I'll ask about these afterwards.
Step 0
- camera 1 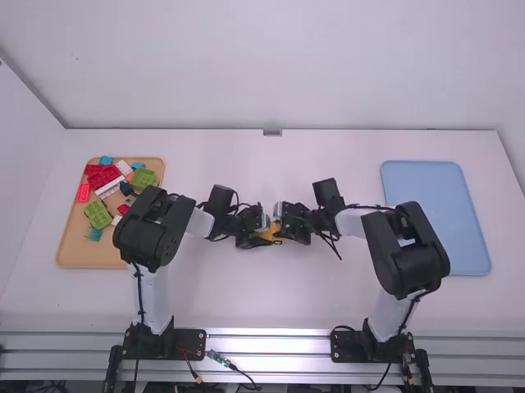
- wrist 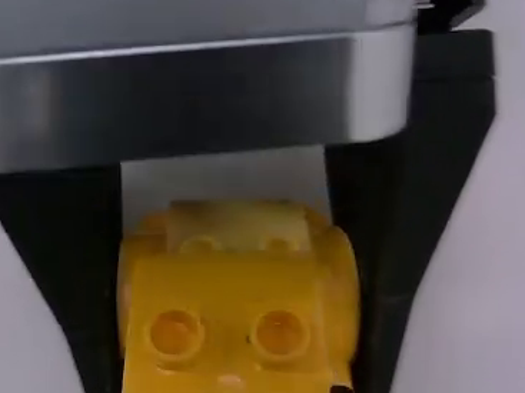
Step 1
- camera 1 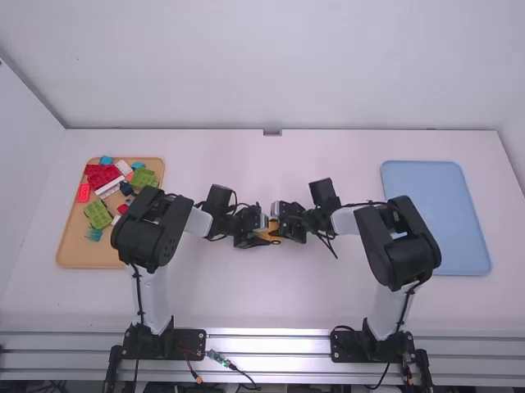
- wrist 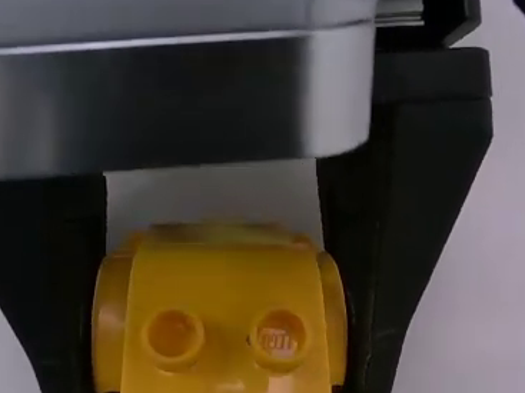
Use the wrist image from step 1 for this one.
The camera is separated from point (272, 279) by 98 mm.
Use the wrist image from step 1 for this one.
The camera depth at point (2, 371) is 139 mm.
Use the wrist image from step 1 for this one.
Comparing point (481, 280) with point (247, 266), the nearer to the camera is point (247, 266).
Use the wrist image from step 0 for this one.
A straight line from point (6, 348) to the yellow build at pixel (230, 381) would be 92 mm long.
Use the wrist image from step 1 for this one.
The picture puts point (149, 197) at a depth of 171 mm.
